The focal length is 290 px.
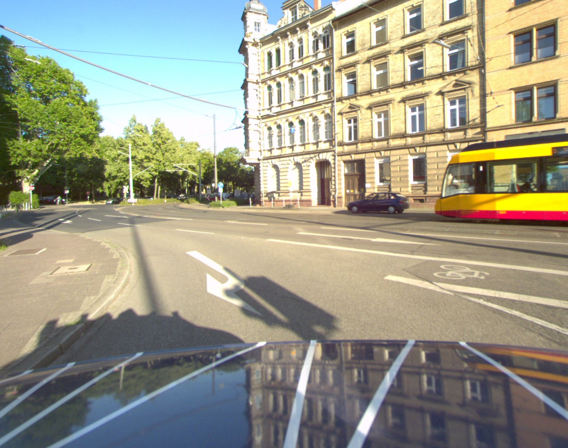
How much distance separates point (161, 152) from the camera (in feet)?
201

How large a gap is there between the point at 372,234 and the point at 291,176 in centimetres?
1649

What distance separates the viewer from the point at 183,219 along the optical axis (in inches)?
780

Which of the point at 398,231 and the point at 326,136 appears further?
the point at 326,136

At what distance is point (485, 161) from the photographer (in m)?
10.4

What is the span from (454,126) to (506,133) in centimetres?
328

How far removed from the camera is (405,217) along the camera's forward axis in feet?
50.0

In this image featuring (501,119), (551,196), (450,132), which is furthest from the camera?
(450,132)

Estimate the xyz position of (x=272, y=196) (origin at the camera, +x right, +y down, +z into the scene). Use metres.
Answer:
(-0.95, -2.87, 29.47)

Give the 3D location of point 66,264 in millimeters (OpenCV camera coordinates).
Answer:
(-5089, 905, 7612)

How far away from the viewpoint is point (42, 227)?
1837 cm

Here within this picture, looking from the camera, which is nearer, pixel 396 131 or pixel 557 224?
pixel 557 224

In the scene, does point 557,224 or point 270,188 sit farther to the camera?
point 270,188

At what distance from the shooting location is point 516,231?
932 cm

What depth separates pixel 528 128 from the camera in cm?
1478

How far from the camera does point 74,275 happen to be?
6.57m

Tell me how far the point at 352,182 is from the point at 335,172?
67.8 inches

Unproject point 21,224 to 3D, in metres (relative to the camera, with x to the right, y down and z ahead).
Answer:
(-17.15, -0.13, 21.28)

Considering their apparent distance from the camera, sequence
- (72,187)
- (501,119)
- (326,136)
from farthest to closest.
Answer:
(72,187)
(326,136)
(501,119)

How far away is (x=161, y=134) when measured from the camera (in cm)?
6168

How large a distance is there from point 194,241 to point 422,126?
17649 mm

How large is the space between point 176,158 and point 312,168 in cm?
4273

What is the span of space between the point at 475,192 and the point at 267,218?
37.4 ft
